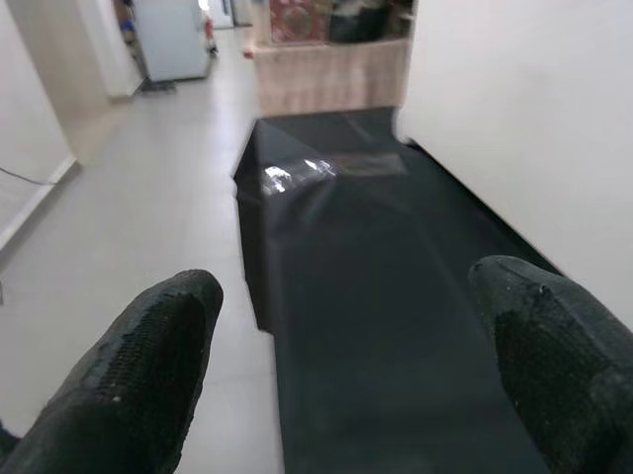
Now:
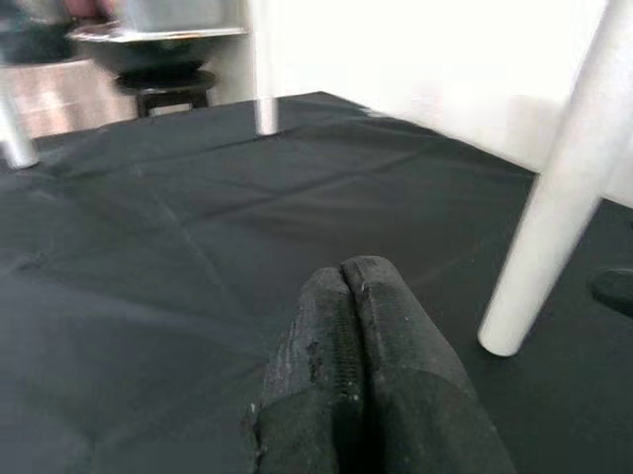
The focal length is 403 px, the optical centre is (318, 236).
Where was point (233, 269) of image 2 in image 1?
out of view
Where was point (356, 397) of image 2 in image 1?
on the gripper
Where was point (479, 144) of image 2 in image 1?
out of view
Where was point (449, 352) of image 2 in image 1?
on the gripper
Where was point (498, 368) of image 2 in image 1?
out of view
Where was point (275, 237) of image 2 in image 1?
out of view
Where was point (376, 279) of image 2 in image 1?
on the gripper
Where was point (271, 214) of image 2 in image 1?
out of view
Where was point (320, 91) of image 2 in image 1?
out of view
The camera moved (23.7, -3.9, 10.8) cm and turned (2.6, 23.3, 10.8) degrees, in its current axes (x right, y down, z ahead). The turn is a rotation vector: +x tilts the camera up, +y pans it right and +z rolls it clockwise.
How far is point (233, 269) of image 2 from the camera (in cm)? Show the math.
Match in image 1: out of view, so can't triangulate
Depth ~ 32.4 cm
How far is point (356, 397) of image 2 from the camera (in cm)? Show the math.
Match in image 1: it moves with the camera, so can't triangulate
Depth ~ 5.9 cm
